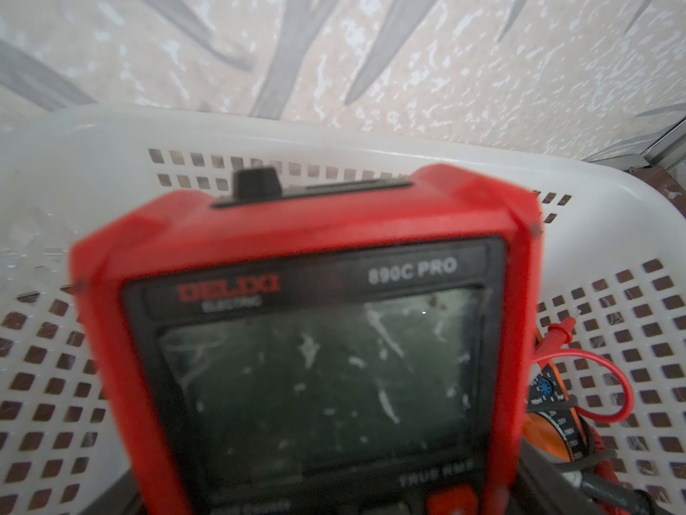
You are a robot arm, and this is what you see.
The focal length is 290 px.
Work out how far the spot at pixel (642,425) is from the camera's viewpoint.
158 mm.
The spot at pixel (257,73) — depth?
170 mm.
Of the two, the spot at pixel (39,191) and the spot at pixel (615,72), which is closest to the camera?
The spot at pixel (39,191).
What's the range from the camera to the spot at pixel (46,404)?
133 mm.
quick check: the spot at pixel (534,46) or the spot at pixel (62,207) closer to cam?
The spot at pixel (62,207).
